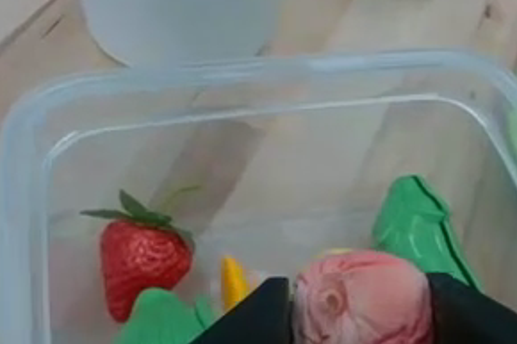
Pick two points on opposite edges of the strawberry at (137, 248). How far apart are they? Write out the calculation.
Actual span ≈ 2.8 cm
Endpoints: (100, 268), (177, 227)
Apparent span = √((177 - 100)² + (268 - 227)²) = 87 px
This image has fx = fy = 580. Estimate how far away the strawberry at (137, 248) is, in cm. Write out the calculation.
Distance from the camera = focal length × actual span / apparent span = 580 × 2.8 / 87 = 18.7 cm
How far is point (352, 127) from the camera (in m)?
0.21
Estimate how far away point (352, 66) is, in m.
0.19
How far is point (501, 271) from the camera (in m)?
0.21
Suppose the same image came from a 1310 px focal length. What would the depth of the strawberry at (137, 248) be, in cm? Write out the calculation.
Distance from the camera = focal length × actual span / apparent span = 1310 × 2.8 / 87 = 42.2 cm
